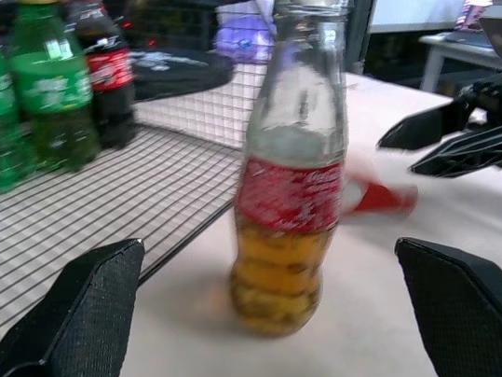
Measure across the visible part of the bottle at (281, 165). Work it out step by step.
Real span ≈ 4.8 cm
Opposite edges: (244, 161), (342, 173)
Apparent span = √((342 - 244)² + (173 - 161)²) = 99 px
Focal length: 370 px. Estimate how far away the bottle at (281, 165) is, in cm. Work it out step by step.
Distance from the camera = focal length · real span / apparent span = 370 · 4.8 / 99 = 17.9 cm
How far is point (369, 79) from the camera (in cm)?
73.2
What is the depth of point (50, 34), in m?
0.31
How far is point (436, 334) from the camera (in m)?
0.08
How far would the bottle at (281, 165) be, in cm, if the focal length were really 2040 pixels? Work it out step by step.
Distance from the camera = focal length · real span / apparent span = 2040 · 4.8 / 99 = 98.9 cm
